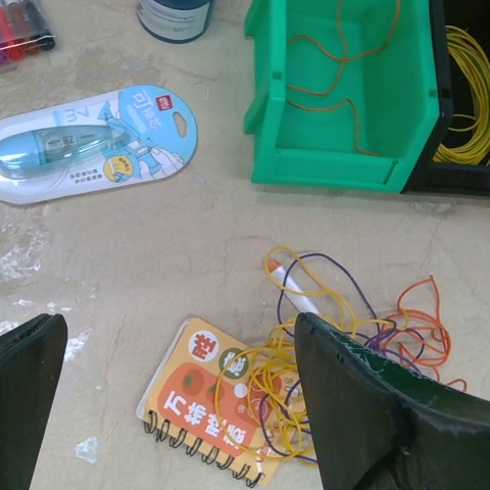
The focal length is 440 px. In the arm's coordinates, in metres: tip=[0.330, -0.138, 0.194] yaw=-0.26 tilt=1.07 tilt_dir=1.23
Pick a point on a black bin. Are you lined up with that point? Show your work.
Black bin: pixel (476, 184)
Spot straight below the gripper: (154, 340)
Gap right in the picture ≈ 0.248 m
Gap up in the picture ≈ 0.121 m
Picture right, in the arm's axes = (cos(yaw), sin(yaw)) = (cos(-0.26), sin(-0.26)) = (0.966, -0.257)
Picture up, in the arm's axes = (-sin(yaw), cos(yaw)) = (0.257, 0.966)
Move = gap right × picture right + gap up × picture up = 0.248 × (0.966, -0.257) + 0.121 × (0.257, 0.966) = (0.271, 0.053) m
New position = tip + move = (0.330, -0.138) + (0.271, 0.053) = (0.601, -0.085) m
Distance to move = √(0.271² + 0.053²) = 0.276 m
Lined up (within 0.02 m)? 0.276 ≥ 0.02, so no
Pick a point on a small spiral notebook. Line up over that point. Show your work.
Small spiral notebook: pixel (205, 402)
Spot straight below the gripper: (154, 340)
Gap right in the picture ≈ 0.036 m
Gap up in the picture ≈ -0.043 m
Picture right, in the arm's axes = (cos(yaw), sin(yaw)) = (cos(-0.26), sin(-0.26)) = (0.966, -0.257)
Picture up, in the arm's axes = (-sin(yaw), cos(yaw)) = (0.257, 0.966)
Move = gap right × picture right + gap up × picture up = 0.036 × (0.966, -0.257) + (-0.043) × (0.257, 0.966) = (0.024, -0.051) m
New position = tip + move = (0.330, -0.138) + (0.024, -0.051) = (0.354, -0.189) m
Distance to move = √(0.024² + (-0.051)²) = 0.056 m
Already lined up (within 0.02 m)? 0.056 ≥ 0.02, so no
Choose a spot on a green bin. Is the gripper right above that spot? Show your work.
Green bin: pixel (334, 175)
Spot straight below the gripper: (154, 340)
Gap right in the picture ≈ 0.128 m
Gap up in the picture ≈ 0.120 m
Picture right, in the arm's axes = (cos(yaw), sin(yaw)) = (cos(-0.26), sin(-0.26)) = (0.966, -0.257)
Picture up, in the arm's axes = (-sin(yaw), cos(yaw)) = (0.257, 0.966)
Move = gap right × picture right + gap up × picture up = 0.128 × (0.966, -0.257) + 0.120 × (0.257, 0.966) = (0.154, 0.083) m
New position = tip + move = (0.330, -0.138) + (0.154, 0.083) = (0.484, -0.055) m
Distance to move = √(0.154² + 0.083²) = 0.175 m
Lined up (within 0.02 m)? 0.175 ≥ 0.02, so no
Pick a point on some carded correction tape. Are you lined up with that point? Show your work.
Carded correction tape: pixel (83, 142)
Spot straight below the gripper: (154, 340)
Gap right in the picture ≈ -0.057 m
Gap up in the picture ≈ 0.140 m
Picture right, in the arm's axes = (cos(yaw), sin(yaw)) = (cos(-0.26), sin(-0.26)) = (0.966, -0.257)
Picture up, in the arm's axes = (-sin(yaw), cos(yaw)) = (0.257, 0.966)
Move = gap right × picture right + gap up × picture up = -0.057 × (0.966, -0.257) + 0.140 × (0.257, 0.966) = (-0.019, 0.150) m
New position = tip + move = (0.330, -0.138) + (-0.019, 0.150) = (0.311, 0.012) m
Distance to move = √((-0.019)² + 0.150²) = 0.151 m
Lined up (within 0.02 m)? 0.151 ≥ 0.02, so no
